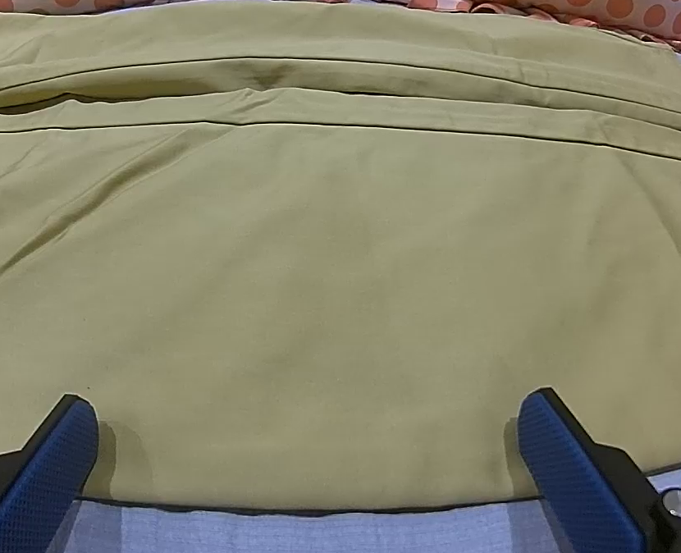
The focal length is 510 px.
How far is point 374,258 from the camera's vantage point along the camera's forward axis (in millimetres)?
155

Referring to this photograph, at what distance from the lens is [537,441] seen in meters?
0.100

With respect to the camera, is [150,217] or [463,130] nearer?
[150,217]

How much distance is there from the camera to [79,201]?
0.170 m

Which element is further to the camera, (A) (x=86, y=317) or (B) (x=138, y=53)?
(B) (x=138, y=53)

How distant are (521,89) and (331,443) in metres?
0.210

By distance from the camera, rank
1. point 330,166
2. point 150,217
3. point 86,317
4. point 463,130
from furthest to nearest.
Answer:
point 463,130 → point 330,166 → point 150,217 → point 86,317

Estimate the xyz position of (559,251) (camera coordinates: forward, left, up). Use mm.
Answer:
(160, -75, 8)

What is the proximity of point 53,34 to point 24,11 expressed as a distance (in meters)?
0.111

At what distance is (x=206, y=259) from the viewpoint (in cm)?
15.3

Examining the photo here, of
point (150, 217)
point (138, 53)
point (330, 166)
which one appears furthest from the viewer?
point (138, 53)

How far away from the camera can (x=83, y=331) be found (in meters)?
0.130

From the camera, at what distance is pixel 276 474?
105mm

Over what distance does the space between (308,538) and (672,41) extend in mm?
536

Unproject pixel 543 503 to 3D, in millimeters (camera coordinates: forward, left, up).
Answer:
(100, -46, -51)

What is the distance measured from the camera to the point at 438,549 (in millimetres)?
93

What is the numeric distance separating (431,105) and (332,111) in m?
0.048

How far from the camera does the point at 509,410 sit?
118 mm

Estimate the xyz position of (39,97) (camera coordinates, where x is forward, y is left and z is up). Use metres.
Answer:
(0.229, 0.164, 0.098)

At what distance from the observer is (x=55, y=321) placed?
131 mm

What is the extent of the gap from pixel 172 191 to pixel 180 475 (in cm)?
10.9

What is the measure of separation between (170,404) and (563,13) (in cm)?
45.1

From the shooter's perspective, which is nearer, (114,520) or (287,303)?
(114,520)
